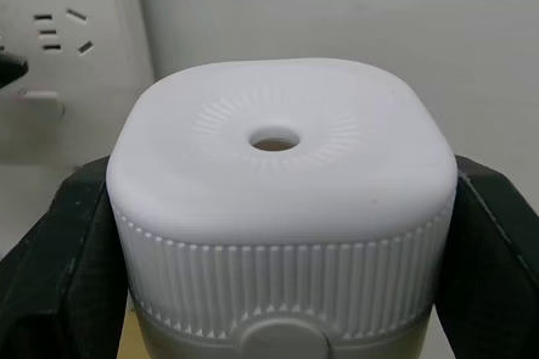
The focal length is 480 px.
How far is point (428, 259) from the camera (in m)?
0.070
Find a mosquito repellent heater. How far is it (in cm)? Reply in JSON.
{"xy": [284, 188], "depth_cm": 6.6}
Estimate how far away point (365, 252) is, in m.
0.065
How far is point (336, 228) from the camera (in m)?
0.063
